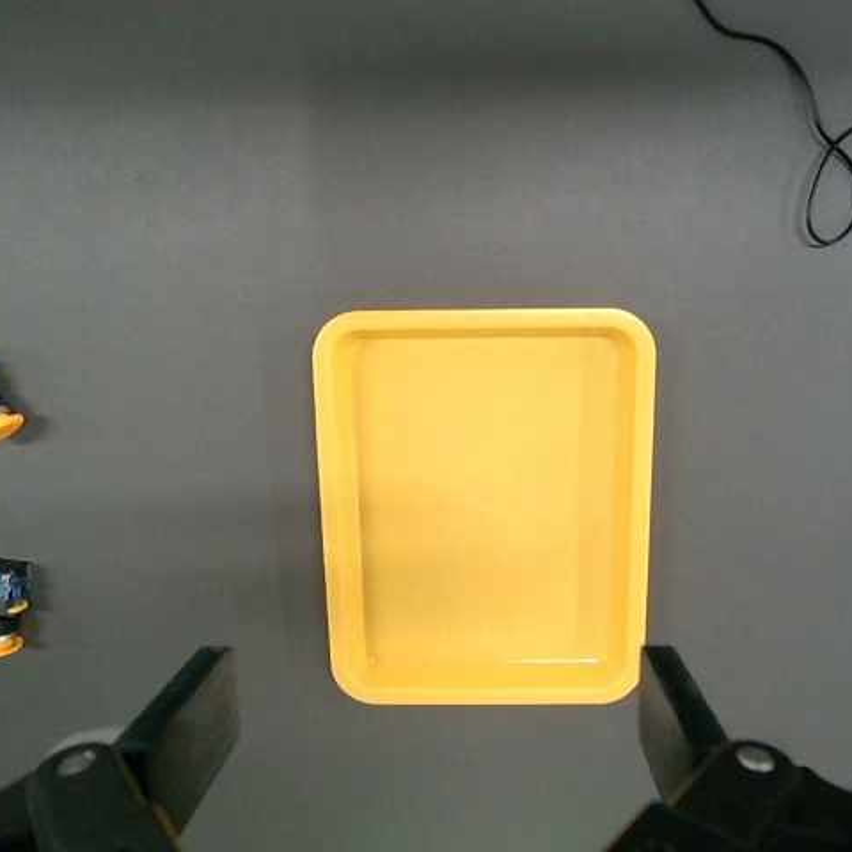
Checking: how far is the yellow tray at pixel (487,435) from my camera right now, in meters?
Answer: 0.563 meters.
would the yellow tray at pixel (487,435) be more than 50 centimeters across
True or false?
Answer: false
